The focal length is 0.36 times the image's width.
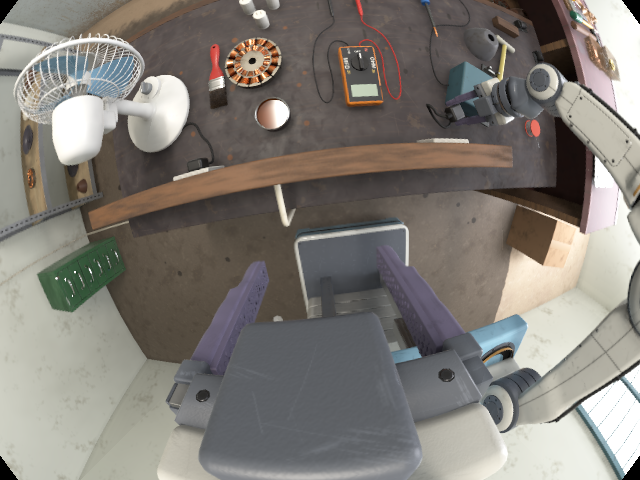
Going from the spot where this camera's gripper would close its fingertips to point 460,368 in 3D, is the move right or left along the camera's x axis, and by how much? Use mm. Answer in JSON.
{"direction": "right", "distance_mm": 37}

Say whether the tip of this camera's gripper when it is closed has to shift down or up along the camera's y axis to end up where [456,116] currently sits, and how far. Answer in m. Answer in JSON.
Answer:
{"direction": "up", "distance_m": 0.278}

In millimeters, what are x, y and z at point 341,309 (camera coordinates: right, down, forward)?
(100, 323, 1044)

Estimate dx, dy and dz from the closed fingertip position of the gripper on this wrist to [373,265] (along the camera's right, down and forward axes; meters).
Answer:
(0.262, 0.108, 0.952)

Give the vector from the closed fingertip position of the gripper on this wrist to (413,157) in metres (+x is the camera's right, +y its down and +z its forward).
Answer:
(0.153, -0.153, 0.177)

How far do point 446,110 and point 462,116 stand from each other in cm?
3.9

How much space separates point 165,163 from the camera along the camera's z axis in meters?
0.48

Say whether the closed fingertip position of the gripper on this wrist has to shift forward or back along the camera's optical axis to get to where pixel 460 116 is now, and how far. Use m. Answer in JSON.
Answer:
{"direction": "forward", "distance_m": 0.218}

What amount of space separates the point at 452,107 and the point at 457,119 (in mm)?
28

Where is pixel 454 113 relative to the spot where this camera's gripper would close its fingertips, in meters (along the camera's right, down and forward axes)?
(0.282, -0.284, 0.214)

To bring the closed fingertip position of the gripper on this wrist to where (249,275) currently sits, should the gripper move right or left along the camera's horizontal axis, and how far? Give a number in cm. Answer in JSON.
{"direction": "left", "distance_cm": 4.7}

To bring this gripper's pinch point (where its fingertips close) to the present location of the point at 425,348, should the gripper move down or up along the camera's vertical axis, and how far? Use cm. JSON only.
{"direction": "down", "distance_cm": 2.5}

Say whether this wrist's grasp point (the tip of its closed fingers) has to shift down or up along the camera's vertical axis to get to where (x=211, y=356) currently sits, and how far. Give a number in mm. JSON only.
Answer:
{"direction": "down", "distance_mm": 29}

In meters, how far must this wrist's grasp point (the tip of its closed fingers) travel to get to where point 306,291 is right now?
1.03

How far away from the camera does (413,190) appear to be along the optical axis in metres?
0.52

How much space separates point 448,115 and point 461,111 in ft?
0.14

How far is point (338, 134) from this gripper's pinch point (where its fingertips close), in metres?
0.40

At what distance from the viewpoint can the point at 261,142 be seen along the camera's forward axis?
480 millimetres

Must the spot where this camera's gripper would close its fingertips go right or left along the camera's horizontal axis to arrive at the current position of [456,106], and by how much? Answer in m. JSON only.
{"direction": "right", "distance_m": 0.290}

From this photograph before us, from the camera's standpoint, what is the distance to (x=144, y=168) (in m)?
0.48
